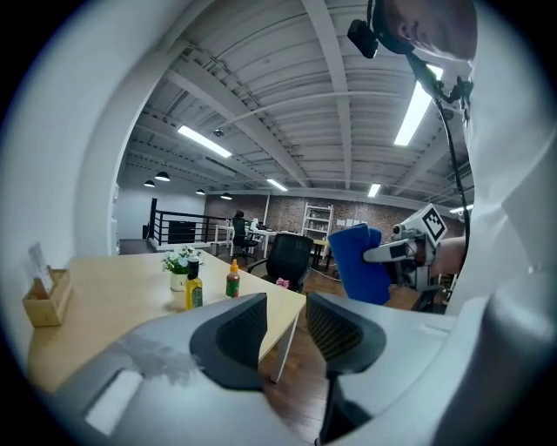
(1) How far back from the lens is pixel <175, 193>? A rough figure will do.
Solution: Approx. 4.88 meters.
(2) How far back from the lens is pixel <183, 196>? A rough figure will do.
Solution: Approx. 5.21 meters.
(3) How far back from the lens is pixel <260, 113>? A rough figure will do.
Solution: Approx. 1.94 meters.
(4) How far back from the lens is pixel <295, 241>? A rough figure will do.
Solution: Approx. 1.51 meters.
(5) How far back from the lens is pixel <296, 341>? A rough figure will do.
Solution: Approx. 1.09 meters.
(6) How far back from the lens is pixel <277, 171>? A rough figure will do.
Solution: Approx. 4.65 meters.
